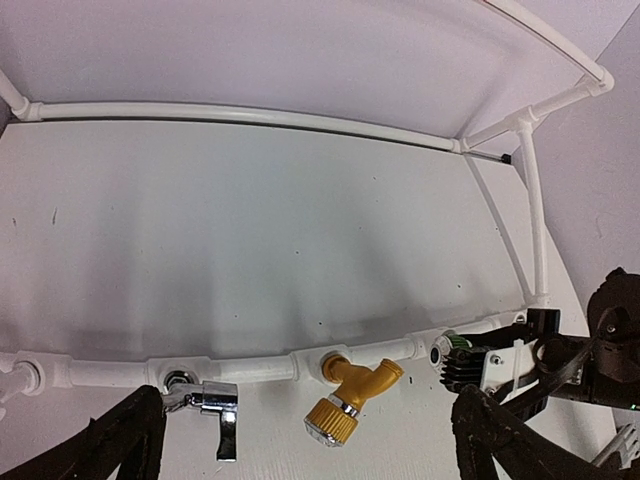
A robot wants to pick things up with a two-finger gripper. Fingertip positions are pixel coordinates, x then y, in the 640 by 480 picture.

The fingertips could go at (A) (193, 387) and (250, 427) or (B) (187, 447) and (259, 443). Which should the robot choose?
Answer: B

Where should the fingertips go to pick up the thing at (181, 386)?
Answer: [[192, 425], [249, 390]]

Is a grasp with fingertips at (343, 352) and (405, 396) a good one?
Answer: Yes

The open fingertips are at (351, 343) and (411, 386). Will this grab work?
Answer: Yes

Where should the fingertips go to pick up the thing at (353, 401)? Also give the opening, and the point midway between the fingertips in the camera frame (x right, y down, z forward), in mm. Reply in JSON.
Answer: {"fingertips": [[362, 359], [384, 401]], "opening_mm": 40, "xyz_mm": [50, 119, 256]}

